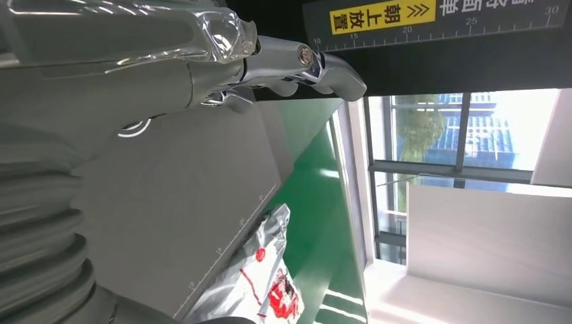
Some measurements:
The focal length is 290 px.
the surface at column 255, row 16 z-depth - 30.8 cm.
